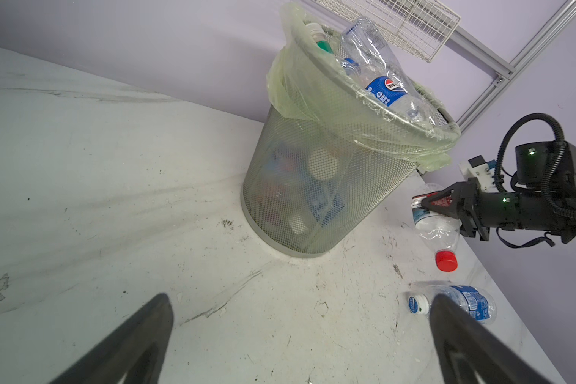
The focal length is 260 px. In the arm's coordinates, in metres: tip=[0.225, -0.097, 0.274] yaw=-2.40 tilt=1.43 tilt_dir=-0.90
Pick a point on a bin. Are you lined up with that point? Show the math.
Bin: pixel (336, 152)
Going straight down, the gripper lands: below the picture
Offset right in the picture ≈ 0.066 m
Offset up in the picture ≈ 0.207 m
Picture right, in the arm's axes = (cos(yaw), sin(yaw)) = (cos(-2.40), sin(-2.40)) = (-0.737, -0.675)
Picture up, in the arm's axes = (-sin(yaw), cos(yaw)) = (0.675, -0.737)
Move = offset right × picture right + offset up × picture up = 0.066 × (-0.737, -0.675) + 0.207 × (0.675, -0.737) = (0.091, -0.197) m
Target = tip + move = (0.225, -0.097) + (0.091, -0.197) = (0.316, -0.294) m
Length of the move = √(0.091² + (-0.197)²) = 0.217 m
Lined up (within 0.02 m)? 0.217 ≥ 0.02, so no
